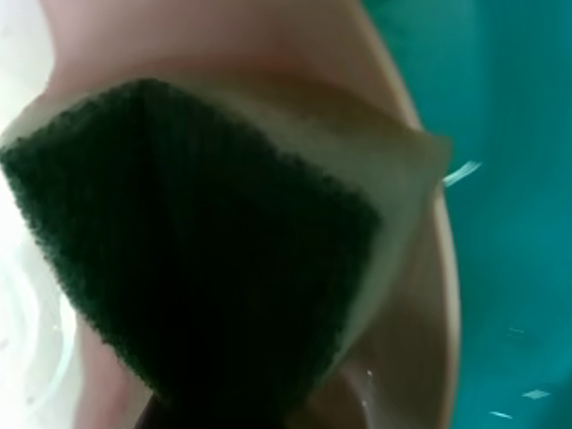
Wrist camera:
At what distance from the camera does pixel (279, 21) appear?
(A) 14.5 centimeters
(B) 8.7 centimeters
B
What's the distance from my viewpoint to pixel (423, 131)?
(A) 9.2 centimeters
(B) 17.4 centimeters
A
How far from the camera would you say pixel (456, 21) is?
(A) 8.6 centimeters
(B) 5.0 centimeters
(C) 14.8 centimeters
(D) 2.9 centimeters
A
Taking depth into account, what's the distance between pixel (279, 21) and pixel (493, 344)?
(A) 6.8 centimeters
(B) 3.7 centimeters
A
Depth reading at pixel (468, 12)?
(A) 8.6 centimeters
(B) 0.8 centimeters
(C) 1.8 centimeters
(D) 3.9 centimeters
A
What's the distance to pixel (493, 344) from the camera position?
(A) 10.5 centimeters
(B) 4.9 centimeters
A
